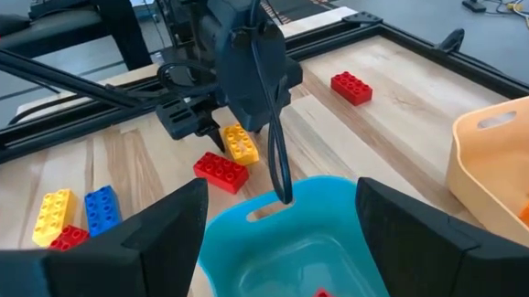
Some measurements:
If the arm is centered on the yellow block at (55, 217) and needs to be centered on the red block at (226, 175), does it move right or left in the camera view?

right

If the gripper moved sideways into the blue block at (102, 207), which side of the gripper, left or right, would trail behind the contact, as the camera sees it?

right

